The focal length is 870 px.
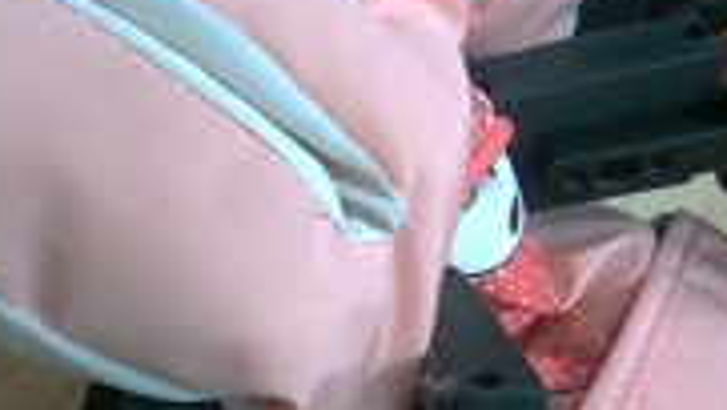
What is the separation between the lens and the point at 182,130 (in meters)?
0.07

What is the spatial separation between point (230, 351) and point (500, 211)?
39 millimetres

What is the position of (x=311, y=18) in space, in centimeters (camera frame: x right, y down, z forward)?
(-0.5, -1.7, 8.1)

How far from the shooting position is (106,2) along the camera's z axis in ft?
0.24

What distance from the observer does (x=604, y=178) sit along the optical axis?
0.12 metres

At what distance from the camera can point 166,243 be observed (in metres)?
0.07

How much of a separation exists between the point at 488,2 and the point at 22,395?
14.1cm

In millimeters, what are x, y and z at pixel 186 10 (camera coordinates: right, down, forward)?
(-15, -17, 75)

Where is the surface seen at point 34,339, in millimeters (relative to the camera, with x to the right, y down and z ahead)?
(-30, 12, 76)

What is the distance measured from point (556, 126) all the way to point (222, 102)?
0.142 ft

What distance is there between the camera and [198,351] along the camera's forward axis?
0.08 metres

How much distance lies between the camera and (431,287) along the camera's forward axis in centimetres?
9.2

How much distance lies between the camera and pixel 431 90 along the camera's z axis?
8.7 cm

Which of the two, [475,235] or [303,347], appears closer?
[303,347]

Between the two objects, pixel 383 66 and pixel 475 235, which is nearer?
pixel 383 66

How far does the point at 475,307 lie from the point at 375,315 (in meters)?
0.01

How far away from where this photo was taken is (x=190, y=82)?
76 millimetres

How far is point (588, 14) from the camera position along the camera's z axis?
144 mm

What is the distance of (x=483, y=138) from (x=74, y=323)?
0.153 feet

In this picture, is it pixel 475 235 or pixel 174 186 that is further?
pixel 475 235
